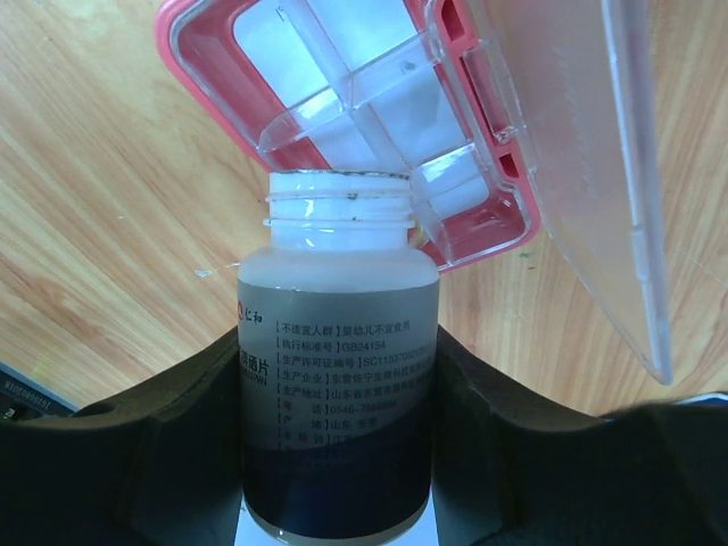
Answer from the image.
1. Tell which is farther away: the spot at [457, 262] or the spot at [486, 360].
The spot at [486, 360] is further.
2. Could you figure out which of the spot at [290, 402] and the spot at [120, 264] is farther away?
the spot at [120, 264]
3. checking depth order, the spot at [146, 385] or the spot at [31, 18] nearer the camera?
The spot at [146, 385] sits closer.
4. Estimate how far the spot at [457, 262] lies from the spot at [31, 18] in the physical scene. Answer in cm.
14.1 cm
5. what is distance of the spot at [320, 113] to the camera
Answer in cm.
12.7 cm from the camera.
